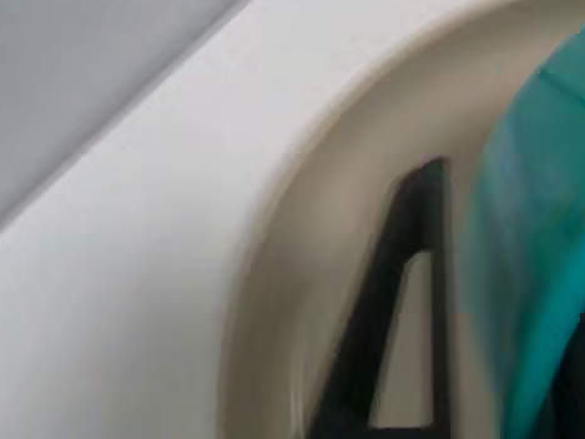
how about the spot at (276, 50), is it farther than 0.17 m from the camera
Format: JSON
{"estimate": true}
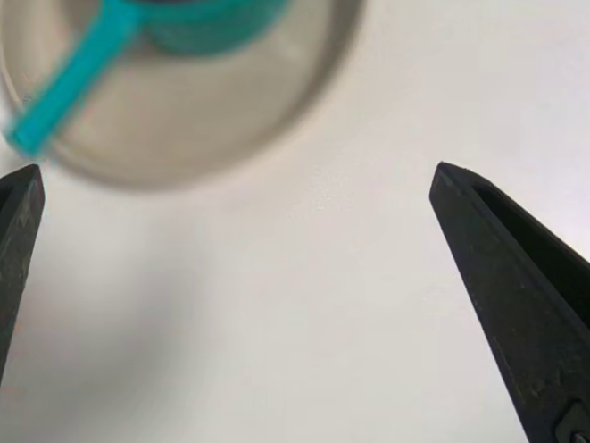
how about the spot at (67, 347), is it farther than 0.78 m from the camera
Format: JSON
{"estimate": false}
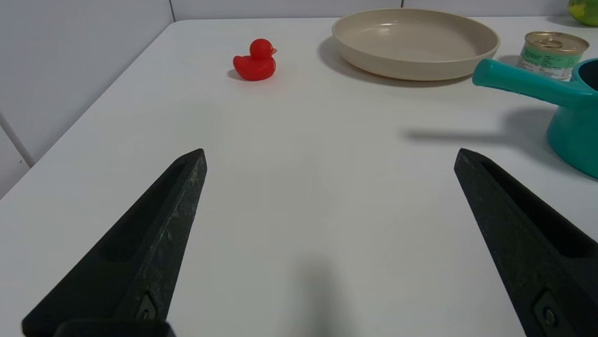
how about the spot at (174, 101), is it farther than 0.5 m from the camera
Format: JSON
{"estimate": false}
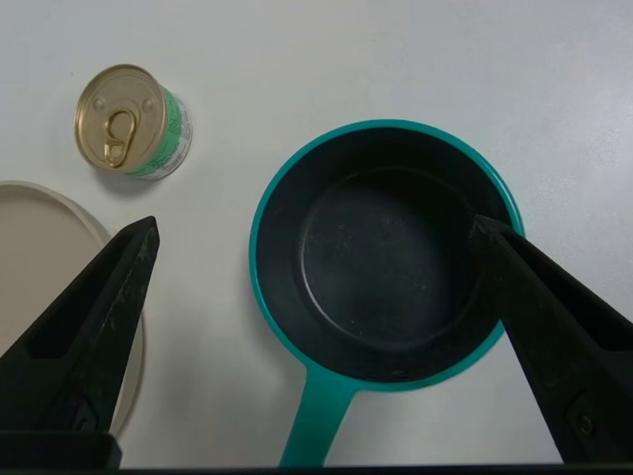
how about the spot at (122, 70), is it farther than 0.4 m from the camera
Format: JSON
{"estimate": false}
